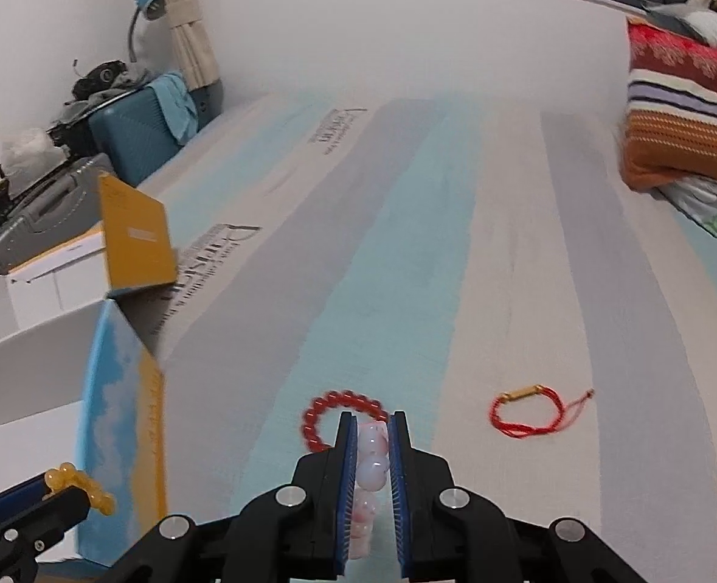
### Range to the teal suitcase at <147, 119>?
92 cm

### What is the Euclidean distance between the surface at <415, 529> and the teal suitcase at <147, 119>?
122 cm

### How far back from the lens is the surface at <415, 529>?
7 cm

